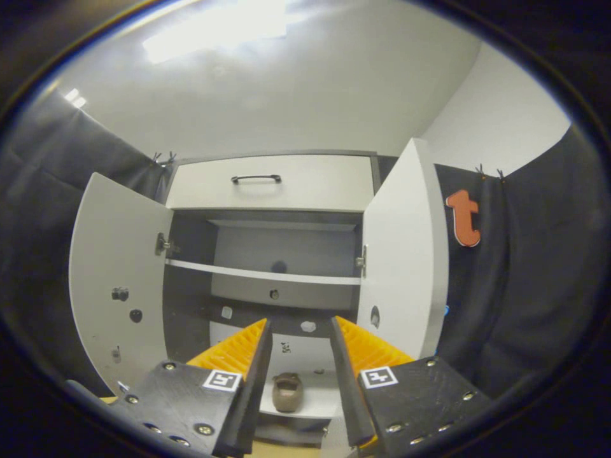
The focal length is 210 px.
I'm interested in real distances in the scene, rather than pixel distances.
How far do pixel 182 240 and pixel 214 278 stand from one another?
0.840ft

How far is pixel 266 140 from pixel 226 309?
1.784m

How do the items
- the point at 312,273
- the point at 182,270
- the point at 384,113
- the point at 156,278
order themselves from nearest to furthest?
the point at 156,278
the point at 182,270
the point at 312,273
the point at 384,113

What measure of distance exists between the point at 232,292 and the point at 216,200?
0.410m

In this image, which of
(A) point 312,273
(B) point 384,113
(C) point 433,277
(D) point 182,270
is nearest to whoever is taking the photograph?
(C) point 433,277

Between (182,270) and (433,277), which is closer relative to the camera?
(433,277)

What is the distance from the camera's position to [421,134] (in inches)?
64.58

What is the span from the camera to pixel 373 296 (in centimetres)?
27.1

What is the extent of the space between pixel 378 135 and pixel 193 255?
198.9 centimetres

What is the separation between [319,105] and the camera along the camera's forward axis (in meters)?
1.442

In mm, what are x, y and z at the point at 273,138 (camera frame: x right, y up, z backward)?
(-303, 1010, -1822)

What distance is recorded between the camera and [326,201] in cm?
40.2

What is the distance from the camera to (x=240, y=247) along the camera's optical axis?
69.1cm

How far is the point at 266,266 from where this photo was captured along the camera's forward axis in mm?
664

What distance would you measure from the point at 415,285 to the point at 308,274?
1.706ft

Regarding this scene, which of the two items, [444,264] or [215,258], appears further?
[215,258]

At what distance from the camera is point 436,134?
138.9 centimetres

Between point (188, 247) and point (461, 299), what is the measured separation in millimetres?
965

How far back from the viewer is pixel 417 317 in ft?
0.410

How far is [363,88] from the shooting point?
1232 millimetres

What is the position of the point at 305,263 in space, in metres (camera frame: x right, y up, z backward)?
(-0.001, -0.125, -0.654)

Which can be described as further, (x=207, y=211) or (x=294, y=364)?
(x=294, y=364)

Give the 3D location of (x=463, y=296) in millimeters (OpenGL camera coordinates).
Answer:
(597, -280, -561)
